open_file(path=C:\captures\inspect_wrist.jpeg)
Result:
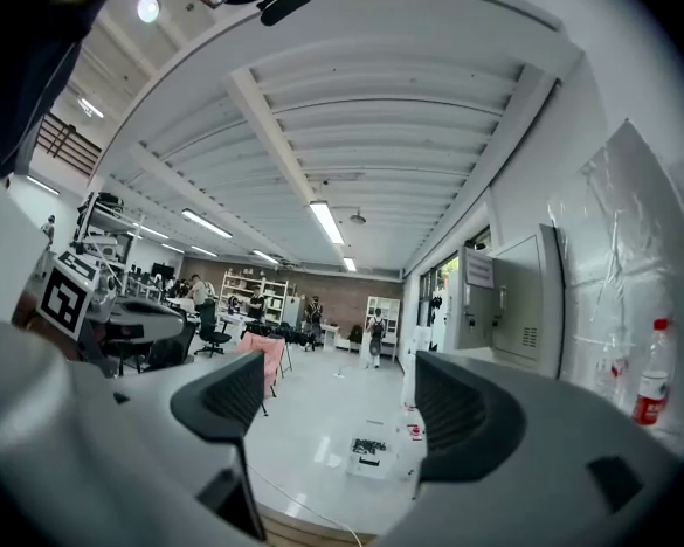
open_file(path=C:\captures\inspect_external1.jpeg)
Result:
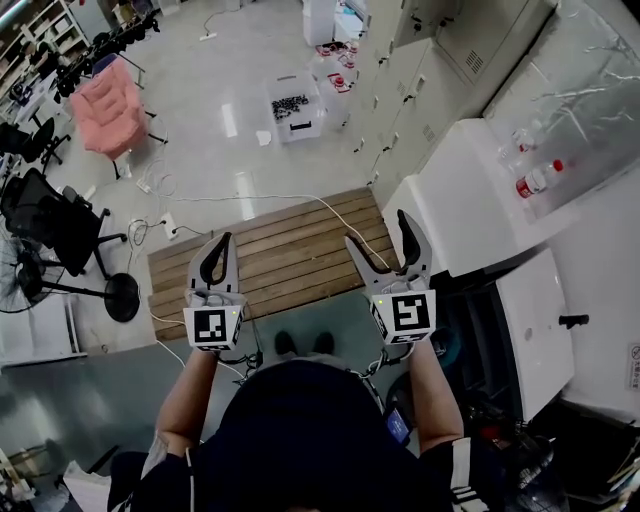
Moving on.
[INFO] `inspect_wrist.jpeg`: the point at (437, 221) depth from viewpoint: 8.0 feet
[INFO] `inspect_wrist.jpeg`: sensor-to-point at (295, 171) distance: 5.3 feet
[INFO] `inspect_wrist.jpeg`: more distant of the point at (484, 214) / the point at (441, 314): the point at (441, 314)
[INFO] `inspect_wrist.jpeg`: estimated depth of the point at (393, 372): 13.3 feet
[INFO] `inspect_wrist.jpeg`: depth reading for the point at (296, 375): 10.1 feet
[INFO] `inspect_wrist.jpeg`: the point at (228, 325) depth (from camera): 11.5 feet
